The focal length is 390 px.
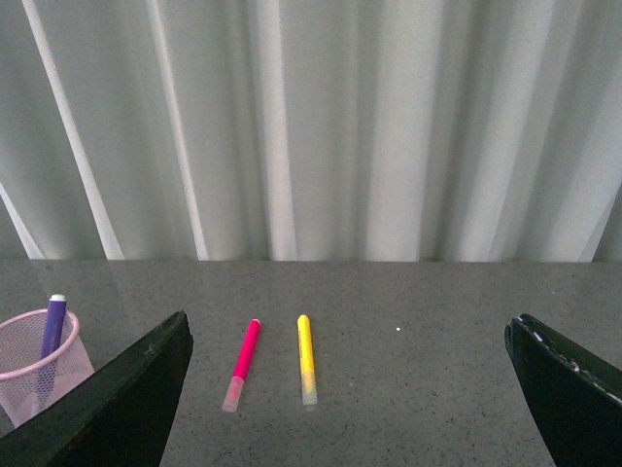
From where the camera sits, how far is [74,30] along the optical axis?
0.500 m

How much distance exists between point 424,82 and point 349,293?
1.022 feet

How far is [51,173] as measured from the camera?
637 mm

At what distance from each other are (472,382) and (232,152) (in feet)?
1.514

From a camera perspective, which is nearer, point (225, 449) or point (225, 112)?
point (225, 449)

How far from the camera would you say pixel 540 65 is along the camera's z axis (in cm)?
50.1

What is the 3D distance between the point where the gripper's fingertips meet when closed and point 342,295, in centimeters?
48.6

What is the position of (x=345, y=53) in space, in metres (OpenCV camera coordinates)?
(0.046, -0.251, 0.523)

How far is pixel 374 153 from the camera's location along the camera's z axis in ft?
1.892

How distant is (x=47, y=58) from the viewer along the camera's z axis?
49.6 cm

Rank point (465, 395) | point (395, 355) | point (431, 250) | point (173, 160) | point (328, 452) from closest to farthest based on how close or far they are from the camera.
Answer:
point (328, 452)
point (465, 395)
point (395, 355)
point (173, 160)
point (431, 250)

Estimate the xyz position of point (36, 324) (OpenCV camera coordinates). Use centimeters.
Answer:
(-27.5, 8.6, 38.3)

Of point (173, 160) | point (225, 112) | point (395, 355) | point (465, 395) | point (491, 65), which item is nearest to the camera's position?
point (465, 395)

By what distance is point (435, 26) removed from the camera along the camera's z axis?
0.472 meters

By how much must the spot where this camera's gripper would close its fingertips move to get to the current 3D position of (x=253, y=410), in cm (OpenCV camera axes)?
(-7.0, 16.0, 30.9)

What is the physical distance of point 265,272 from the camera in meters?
0.640

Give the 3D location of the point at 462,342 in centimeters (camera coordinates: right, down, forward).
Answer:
(19.0, 13.2, 48.7)

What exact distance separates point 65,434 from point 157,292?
57.4 centimetres

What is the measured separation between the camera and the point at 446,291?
1.911 ft

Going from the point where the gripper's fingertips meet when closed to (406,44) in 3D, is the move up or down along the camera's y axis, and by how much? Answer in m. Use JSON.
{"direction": "up", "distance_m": 0.268}

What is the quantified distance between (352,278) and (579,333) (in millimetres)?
313

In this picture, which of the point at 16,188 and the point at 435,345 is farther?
the point at 16,188

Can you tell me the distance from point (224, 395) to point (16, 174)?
1.606 feet

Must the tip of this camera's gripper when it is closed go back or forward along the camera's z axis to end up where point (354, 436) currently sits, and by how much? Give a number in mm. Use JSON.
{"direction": "forward", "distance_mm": 279}

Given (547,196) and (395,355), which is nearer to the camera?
(395,355)

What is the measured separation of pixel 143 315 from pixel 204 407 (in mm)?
198

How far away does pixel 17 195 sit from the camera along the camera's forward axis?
2.015ft
